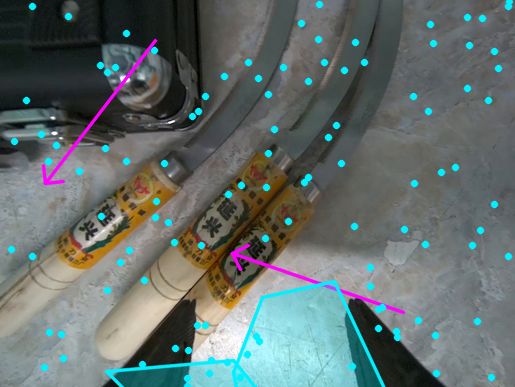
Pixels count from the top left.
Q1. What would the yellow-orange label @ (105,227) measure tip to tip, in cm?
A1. approximately 6cm

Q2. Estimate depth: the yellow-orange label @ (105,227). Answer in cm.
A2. approximately 12cm

